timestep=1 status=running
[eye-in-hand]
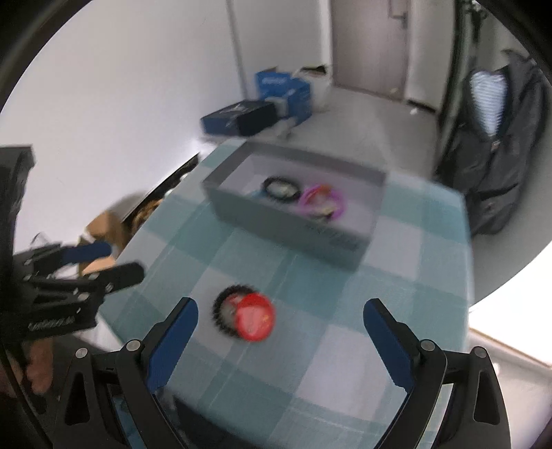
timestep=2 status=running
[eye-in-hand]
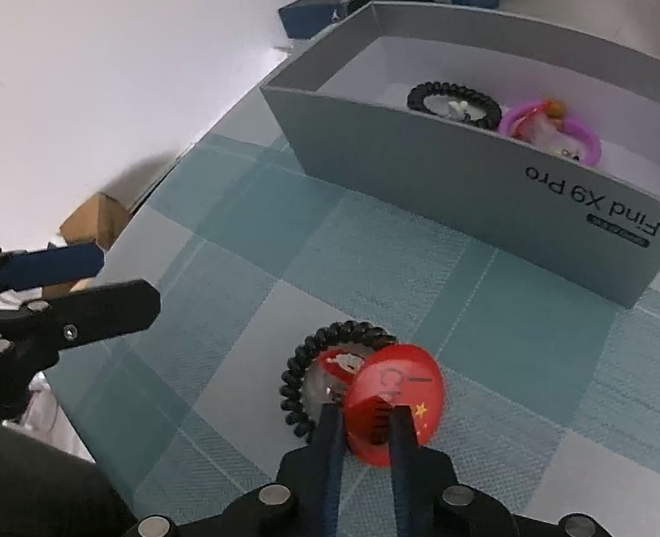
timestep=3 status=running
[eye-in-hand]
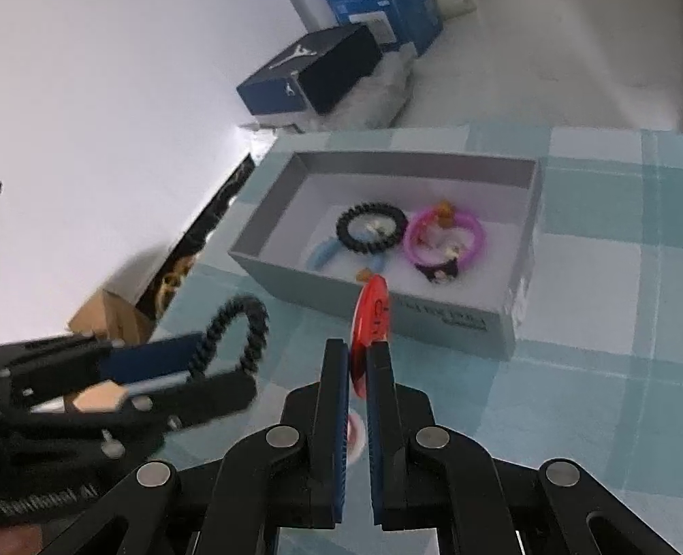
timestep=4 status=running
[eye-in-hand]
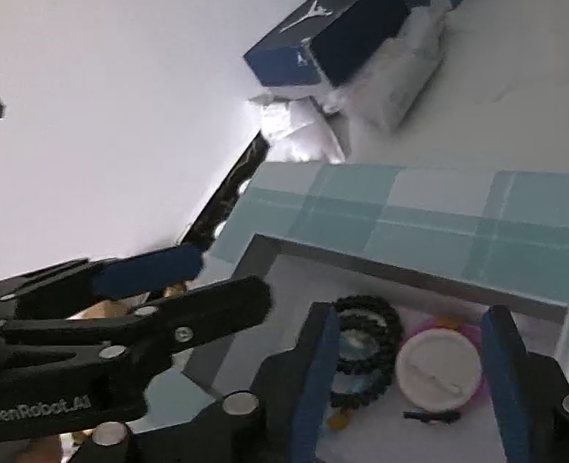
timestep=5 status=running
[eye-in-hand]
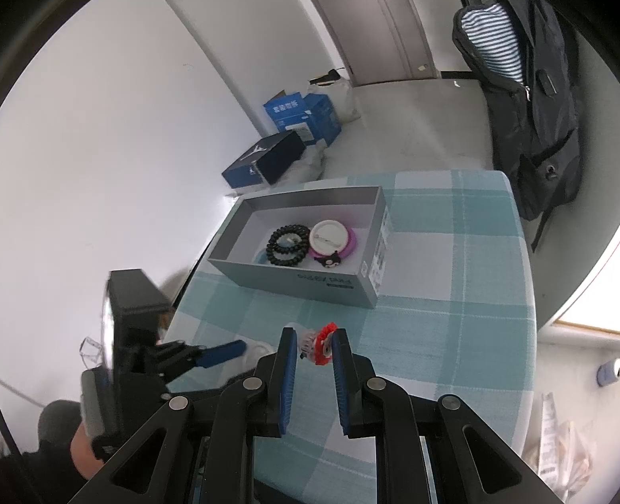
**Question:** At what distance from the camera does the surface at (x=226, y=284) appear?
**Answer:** 12.7 inches

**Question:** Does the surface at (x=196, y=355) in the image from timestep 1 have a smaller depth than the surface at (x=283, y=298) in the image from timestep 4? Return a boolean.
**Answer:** true

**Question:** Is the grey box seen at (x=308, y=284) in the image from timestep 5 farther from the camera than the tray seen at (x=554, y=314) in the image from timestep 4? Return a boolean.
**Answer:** true

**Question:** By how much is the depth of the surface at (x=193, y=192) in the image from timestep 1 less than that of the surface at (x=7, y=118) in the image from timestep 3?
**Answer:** 13.9 inches

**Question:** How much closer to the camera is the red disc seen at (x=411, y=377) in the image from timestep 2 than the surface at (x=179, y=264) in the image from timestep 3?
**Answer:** 35.6 inches

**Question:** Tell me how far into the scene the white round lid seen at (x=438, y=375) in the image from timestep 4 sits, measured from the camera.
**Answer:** 7.7 inches

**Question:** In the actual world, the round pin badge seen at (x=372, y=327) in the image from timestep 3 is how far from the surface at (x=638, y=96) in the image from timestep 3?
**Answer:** 42.5 inches

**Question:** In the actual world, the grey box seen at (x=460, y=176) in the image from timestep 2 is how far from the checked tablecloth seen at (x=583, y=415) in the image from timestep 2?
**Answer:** 3.9 inches

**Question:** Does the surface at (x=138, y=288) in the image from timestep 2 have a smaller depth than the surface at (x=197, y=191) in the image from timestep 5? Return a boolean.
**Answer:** true

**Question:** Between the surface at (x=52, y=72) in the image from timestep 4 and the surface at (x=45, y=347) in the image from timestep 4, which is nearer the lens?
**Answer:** the surface at (x=45, y=347) in the image from timestep 4

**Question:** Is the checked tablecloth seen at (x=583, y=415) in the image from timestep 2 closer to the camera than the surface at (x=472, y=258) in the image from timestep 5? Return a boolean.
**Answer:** true

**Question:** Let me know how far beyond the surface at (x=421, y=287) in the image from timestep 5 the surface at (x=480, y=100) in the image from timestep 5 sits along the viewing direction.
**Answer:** 35.7 inches

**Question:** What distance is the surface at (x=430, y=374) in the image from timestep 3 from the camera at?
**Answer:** 9.3 inches

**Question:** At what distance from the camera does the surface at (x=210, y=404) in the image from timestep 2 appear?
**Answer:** 6.6 inches

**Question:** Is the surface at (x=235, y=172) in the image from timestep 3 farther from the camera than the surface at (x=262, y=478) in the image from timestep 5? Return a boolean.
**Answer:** true

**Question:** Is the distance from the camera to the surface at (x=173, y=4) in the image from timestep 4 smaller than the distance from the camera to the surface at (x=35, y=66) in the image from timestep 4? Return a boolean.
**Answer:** false

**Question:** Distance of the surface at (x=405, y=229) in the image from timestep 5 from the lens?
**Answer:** 9.8 inches

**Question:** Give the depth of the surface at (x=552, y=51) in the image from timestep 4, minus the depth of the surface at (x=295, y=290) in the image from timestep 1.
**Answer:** 24.9 inches

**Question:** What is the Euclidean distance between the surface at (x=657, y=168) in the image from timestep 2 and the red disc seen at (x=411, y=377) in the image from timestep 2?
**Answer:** 6.7 inches

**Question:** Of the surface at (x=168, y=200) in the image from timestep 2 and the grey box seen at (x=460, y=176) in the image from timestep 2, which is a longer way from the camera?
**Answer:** the surface at (x=168, y=200) in the image from timestep 2

